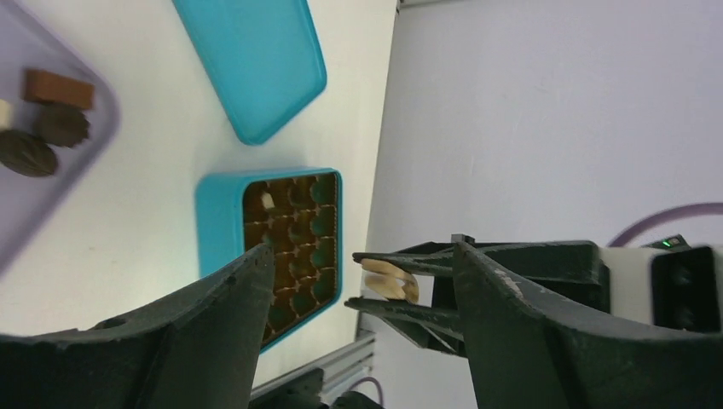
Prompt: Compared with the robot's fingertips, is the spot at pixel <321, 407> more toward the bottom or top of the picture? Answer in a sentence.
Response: The spot at pixel <321, 407> is nearer the bottom of the picture than the robot's fingertips.

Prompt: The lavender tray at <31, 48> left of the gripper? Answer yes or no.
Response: Yes.

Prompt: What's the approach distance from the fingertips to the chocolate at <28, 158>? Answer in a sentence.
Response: Depth-wise, along the approach, the chocolate at <28, 158> lies in front of the fingers by 8.8 centimetres.

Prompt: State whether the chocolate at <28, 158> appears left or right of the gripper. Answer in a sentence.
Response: From the hand's current position, the chocolate at <28, 158> is to the left.

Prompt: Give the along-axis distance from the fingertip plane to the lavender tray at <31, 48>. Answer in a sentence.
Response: Measured along the approach axis, the fingertips are short of the lavender tray at <31, 48> by 14.7 centimetres.

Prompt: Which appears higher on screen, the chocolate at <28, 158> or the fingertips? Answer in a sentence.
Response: In the photo, the chocolate at <28, 158> appears higher than the fingertips.

